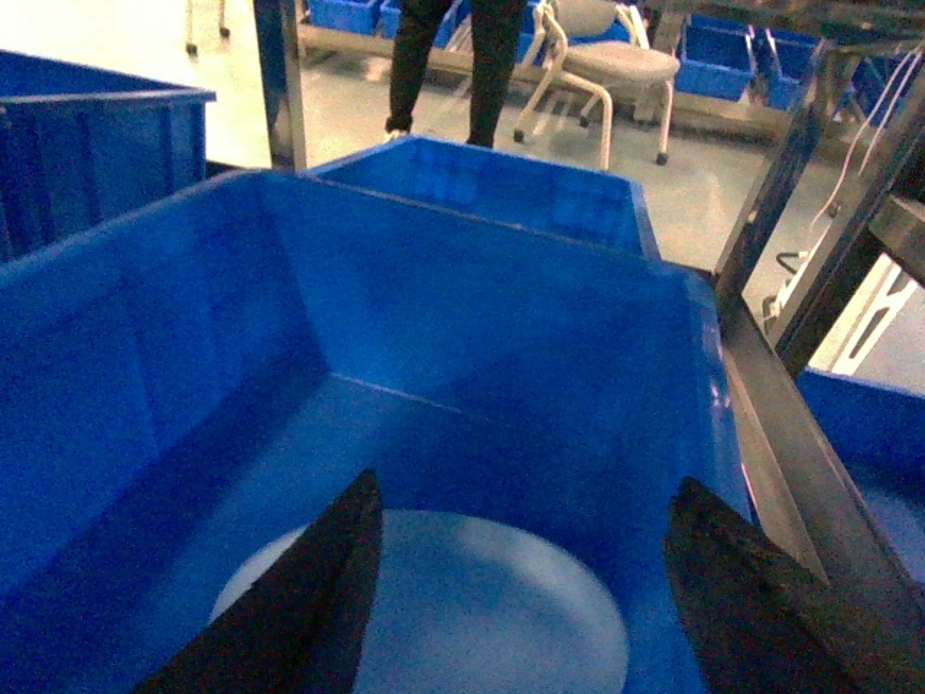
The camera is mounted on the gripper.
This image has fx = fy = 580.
gap between jaw tips and the blue tray at 484,460? Round it. Tell me briefly.
Measured at the fingertips, my distance to the blue tray at 484,460 is 34 centimeters.
